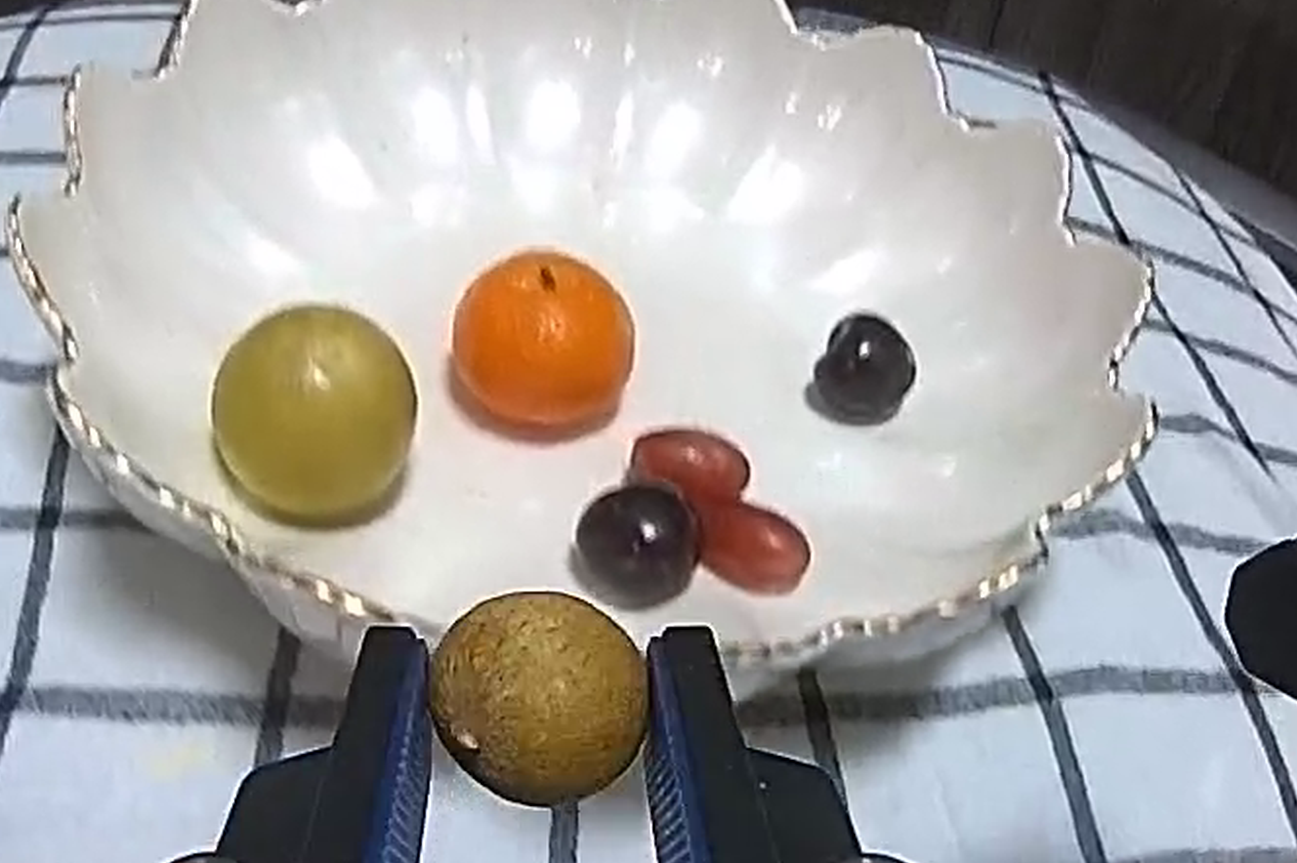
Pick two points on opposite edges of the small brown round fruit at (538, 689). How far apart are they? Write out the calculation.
Physical size ≈ 2.1 cm
Endpoints: (538, 592), (538, 805)
Size in pixels = 805 - 592 = 213 px
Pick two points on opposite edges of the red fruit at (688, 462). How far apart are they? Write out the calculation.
Physical size ≈ 2.8 cm
Endpoints: (637, 439), (744, 488)
Size in pixels = √((744 - 637)² + (488 - 439)²) = 118 px
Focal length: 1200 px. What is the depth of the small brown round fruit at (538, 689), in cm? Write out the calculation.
Depth = focal length × physical size / size in pixels = 1200 × 2.1 / 213 = 11.8 cm
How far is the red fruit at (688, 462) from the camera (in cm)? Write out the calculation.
Depth = focal length × physical size / size in pixels = 1200 × 2.8 / 118 = 28.5 cm
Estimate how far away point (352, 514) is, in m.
0.279
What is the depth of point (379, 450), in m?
0.265
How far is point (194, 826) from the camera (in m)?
0.223
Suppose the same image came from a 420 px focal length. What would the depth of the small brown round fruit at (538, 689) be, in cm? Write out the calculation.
Depth = focal length × physical size / size in pixels = 420 × 2.1 / 213 = 4.1 cm
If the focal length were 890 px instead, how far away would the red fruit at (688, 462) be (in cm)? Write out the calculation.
Depth = focal length × physical size / size in pixels = 890 × 2.8 / 118 = 21.1 cm
